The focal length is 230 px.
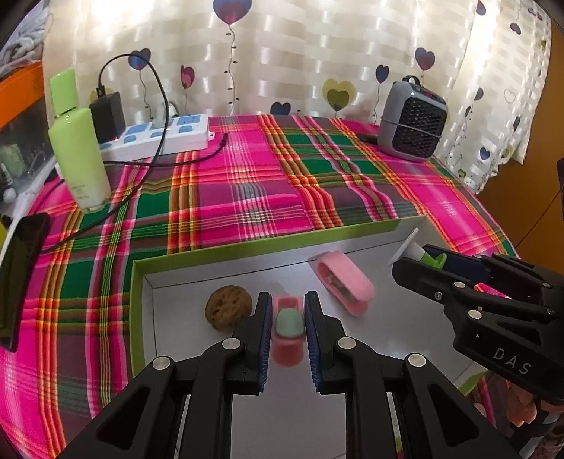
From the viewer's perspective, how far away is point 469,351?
0.057 m

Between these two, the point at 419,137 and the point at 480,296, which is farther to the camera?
the point at 419,137

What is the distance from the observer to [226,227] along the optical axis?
0.193m

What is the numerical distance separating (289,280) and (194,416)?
12.6cm

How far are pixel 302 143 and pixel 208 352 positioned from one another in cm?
30.5

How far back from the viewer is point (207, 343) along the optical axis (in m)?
0.126

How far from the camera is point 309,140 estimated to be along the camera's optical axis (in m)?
0.329

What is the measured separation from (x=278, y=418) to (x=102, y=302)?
0.491 ft

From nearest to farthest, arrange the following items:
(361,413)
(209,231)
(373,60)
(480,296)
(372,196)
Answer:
(361,413)
(480,296)
(209,231)
(372,196)
(373,60)

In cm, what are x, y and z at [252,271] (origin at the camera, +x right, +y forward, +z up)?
(-2.1, 16.2, -3.0)

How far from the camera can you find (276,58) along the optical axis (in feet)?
1.081

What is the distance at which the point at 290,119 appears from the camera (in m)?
0.383

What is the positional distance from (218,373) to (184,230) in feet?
0.481

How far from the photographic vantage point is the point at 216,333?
0.132 metres

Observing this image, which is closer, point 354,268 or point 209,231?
point 354,268

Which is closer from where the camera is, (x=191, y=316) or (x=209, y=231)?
(x=191, y=316)

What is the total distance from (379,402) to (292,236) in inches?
4.50

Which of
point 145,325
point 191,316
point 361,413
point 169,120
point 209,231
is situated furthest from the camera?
point 169,120

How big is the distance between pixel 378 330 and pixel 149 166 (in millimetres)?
275

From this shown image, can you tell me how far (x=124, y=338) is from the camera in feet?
0.381

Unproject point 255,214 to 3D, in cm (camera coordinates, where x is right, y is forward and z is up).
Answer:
(-2.4, 20.7, 1.4)

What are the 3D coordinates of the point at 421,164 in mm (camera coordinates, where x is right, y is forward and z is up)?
(253, 351, 121)

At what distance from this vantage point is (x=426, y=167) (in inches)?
13.72
